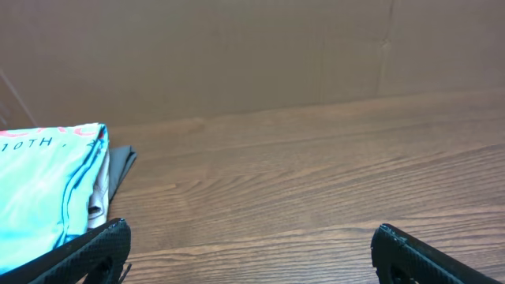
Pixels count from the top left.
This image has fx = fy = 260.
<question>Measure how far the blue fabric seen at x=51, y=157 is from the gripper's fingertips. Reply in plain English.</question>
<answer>Distance from the fingertips to the blue fabric: 350 millimetres.</answer>
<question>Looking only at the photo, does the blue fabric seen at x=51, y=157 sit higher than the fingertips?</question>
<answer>Yes.</answer>
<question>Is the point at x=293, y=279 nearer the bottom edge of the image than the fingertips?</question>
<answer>Yes.</answer>
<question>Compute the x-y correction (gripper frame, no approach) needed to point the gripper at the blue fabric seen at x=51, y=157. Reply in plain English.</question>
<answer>Move the gripper 261 millimetres left and 89 millimetres down.</answer>
